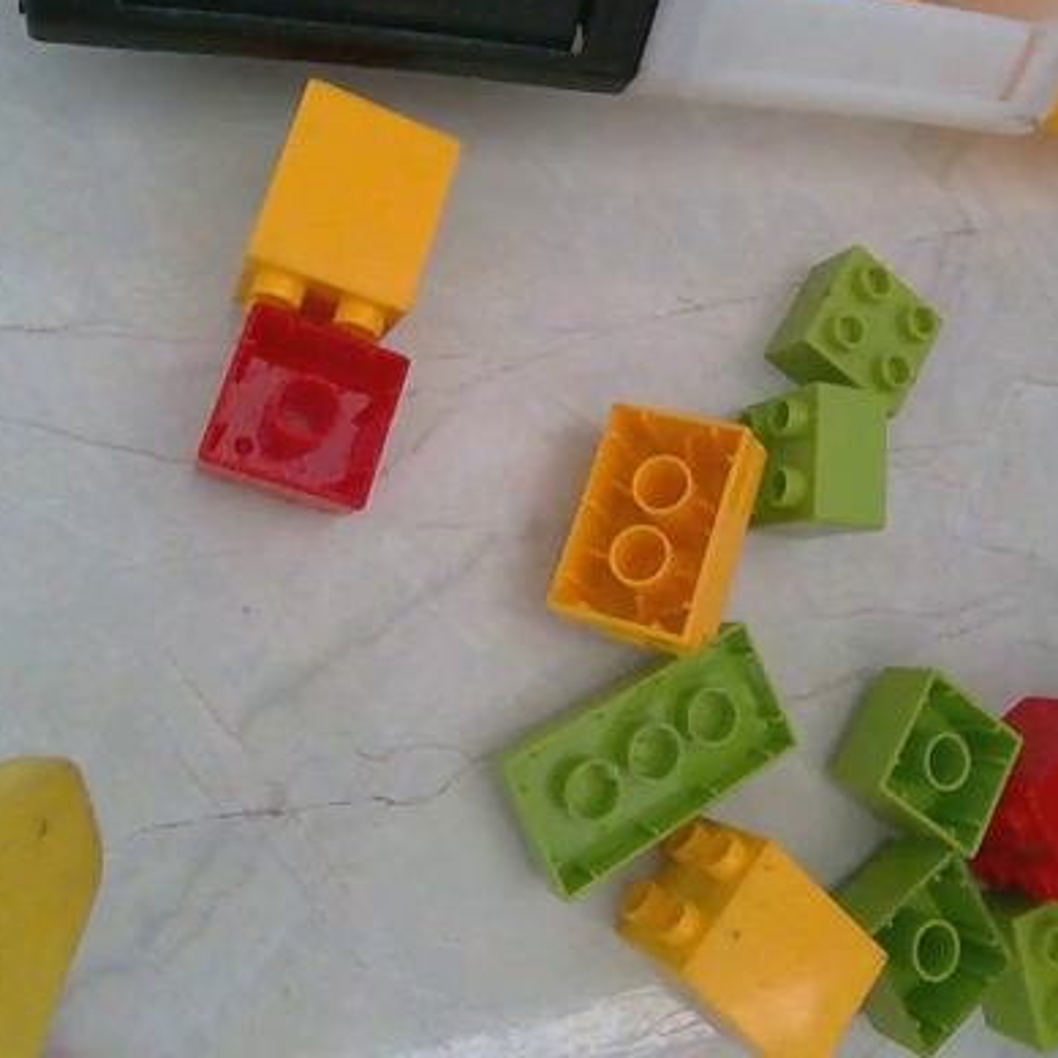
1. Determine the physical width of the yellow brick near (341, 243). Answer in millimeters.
Probably around 31 millimeters.
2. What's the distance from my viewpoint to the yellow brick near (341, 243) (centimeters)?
Somewhere near 20.1 centimeters.
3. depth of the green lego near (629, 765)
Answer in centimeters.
That's 22.6 centimeters.
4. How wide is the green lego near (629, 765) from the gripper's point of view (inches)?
Something like 1.3 inches.
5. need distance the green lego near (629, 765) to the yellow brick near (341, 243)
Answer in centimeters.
Roughly 12.2 centimeters in a straight line.
